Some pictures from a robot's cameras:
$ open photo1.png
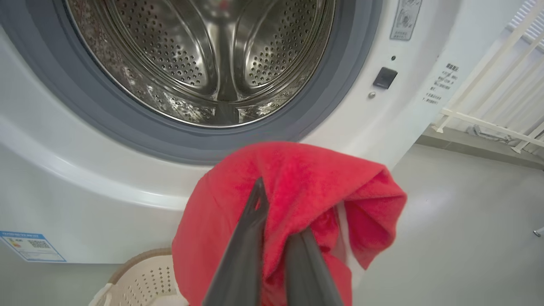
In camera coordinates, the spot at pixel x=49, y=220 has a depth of twenty-seven centimetres.
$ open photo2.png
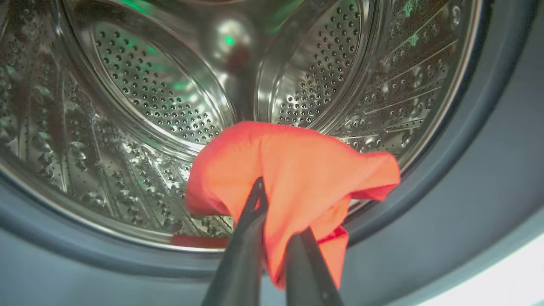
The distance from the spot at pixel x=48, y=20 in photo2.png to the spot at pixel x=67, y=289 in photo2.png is twenty-nine centimetres.
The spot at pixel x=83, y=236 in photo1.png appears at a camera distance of thirty-one centimetres.
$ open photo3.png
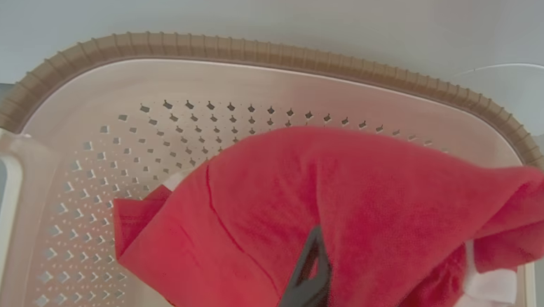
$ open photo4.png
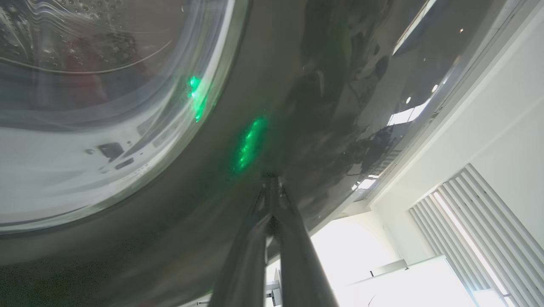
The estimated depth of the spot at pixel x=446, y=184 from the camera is one hundred seventy-six centimetres.
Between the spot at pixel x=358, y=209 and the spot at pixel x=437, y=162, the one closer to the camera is the spot at pixel x=437, y=162.
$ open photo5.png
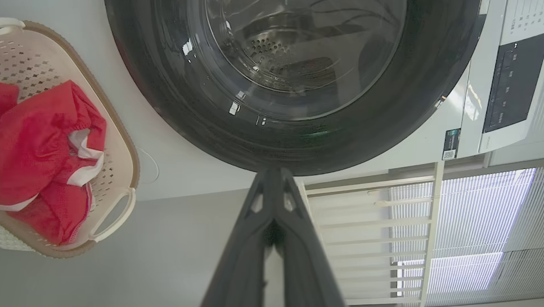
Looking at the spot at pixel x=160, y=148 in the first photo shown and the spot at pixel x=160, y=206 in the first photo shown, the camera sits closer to the spot at pixel x=160, y=148 in the first photo shown.
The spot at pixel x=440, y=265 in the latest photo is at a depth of one hundred ninety-eight centimetres.
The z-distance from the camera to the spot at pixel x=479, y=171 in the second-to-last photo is one hundred fifty-five centimetres.
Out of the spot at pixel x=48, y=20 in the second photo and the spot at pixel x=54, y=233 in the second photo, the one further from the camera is the spot at pixel x=48, y=20 in the second photo.
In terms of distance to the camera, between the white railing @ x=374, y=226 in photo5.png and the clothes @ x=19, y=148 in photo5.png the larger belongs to the white railing.
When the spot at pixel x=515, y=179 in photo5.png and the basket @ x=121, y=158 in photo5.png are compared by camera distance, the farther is the spot at pixel x=515, y=179 in photo5.png.
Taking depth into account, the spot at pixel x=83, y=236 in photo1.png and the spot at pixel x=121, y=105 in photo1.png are twenty-three centimetres apart.
